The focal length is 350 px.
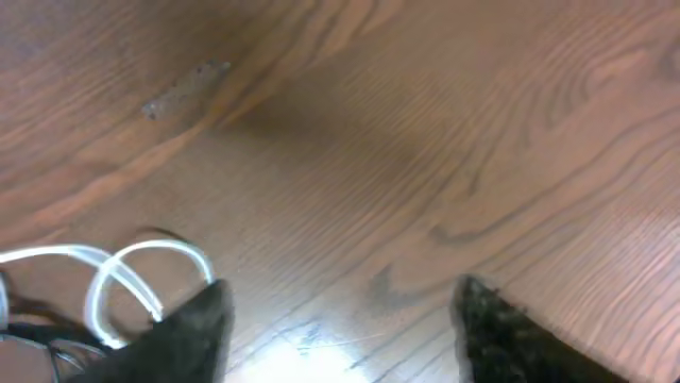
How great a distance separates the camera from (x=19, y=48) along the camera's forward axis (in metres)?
0.276

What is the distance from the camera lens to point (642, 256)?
1.111ft

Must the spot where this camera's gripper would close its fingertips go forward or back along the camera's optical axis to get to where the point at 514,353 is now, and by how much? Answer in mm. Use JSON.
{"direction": "back", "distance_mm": 29}

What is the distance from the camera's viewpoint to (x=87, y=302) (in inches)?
10.41

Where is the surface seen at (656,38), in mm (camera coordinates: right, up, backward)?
(342, 162, -367)

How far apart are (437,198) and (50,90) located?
1.104ft

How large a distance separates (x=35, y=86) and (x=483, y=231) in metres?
0.399

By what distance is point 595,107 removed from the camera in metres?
0.348

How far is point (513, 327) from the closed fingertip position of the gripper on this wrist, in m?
0.045

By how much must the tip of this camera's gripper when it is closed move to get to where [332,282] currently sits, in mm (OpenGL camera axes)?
(-4, -44, -198)

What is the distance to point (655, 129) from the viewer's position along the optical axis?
0.355 metres

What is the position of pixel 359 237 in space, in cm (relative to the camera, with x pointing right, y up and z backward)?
(2.0, -4.1, -30.0)

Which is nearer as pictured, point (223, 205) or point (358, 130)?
point (223, 205)

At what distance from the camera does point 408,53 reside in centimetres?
32.4

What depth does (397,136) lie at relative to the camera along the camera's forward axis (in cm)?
31.4

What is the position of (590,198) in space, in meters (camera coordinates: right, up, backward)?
(0.250, -0.008, -0.337)

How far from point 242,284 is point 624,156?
0.391m

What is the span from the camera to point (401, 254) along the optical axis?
0.997ft

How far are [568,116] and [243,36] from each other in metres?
0.323

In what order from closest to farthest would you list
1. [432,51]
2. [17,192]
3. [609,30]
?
1. [17,192]
2. [432,51]
3. [609,30]

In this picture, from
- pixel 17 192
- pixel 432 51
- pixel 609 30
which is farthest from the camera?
pixel 609 30

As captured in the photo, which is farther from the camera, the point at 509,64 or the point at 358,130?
the point at 509,64

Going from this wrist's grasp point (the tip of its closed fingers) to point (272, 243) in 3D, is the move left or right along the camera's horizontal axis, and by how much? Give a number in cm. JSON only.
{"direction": "left", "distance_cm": 5.3}

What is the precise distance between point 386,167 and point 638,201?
10.37 inches

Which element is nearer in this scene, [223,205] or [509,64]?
[223,205]

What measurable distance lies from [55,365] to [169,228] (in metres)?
0.128

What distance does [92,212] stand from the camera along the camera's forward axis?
0.890ft
